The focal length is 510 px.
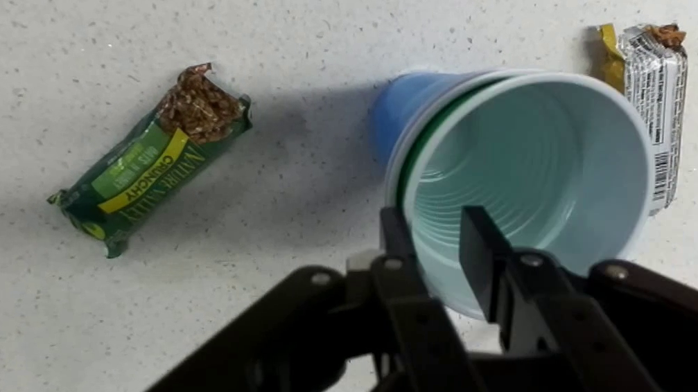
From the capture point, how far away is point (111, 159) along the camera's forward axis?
0.894ft

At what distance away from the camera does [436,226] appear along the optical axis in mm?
253

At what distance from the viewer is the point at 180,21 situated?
271 millimetres

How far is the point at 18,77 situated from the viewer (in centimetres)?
27.2

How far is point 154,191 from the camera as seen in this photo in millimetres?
281

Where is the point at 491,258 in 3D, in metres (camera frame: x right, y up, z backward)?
(0.039, -0.017, -0.139)

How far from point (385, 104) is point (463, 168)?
55 mm

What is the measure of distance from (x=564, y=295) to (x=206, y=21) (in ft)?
0.767

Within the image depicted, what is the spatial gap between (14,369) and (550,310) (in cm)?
37.0

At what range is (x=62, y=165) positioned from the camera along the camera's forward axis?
11.49 inches

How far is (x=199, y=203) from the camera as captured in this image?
1.018 feet

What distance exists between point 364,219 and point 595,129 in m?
0.163

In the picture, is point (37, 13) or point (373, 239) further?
point (373, 239)

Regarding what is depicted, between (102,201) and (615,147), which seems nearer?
(615,147)

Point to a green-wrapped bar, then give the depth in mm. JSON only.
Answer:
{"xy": [152, 168], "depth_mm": 272}

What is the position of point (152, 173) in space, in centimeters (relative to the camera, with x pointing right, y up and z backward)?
(-10.6, 1.2, -27.4)

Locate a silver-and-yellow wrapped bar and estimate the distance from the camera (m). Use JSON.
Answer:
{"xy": [655, 106], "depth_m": 0.290}

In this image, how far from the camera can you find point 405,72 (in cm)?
29.4
